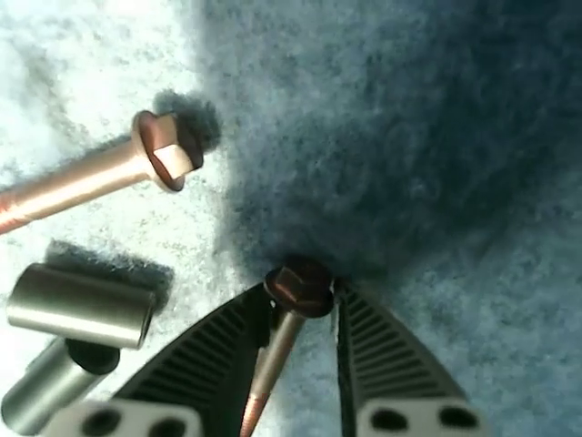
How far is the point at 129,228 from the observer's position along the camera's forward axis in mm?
114

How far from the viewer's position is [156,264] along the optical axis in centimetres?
11.9

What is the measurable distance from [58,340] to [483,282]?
12.8 cm

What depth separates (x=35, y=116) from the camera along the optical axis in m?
0.099

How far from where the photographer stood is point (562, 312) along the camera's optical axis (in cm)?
13.7

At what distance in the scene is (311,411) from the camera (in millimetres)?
150

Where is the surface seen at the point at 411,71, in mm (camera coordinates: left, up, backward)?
(-29, 35, -99)

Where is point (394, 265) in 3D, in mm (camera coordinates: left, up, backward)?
(-31, -15, -124)

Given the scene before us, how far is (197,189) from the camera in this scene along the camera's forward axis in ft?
0.361

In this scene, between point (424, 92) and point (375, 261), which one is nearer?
point (424, 92)

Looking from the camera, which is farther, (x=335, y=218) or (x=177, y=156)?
(x=335, y=218)

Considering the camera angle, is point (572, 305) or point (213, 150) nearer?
point (213, 150)

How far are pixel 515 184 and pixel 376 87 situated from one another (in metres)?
0.049

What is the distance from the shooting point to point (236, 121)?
10.3 centimetres

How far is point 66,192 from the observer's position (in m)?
0.099

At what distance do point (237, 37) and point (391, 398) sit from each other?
82 mm

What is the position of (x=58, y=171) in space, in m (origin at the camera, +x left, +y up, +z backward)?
(0.056, 0.011, -0.100)

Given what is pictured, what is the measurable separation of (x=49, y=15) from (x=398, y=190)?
94mm

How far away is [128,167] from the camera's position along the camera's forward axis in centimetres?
9.5

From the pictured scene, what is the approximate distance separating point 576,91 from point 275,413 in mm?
137
